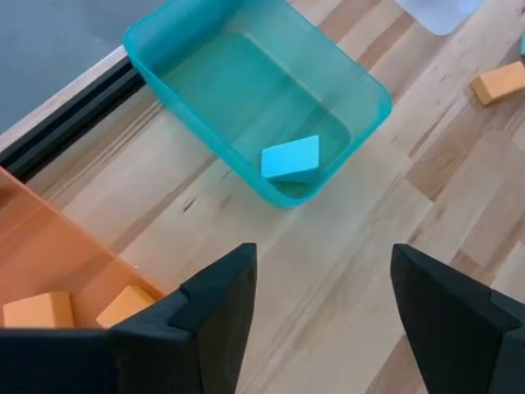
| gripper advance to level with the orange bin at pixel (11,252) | 13.9 centimeters |
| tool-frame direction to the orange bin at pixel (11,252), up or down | down |
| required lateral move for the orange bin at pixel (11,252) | left |
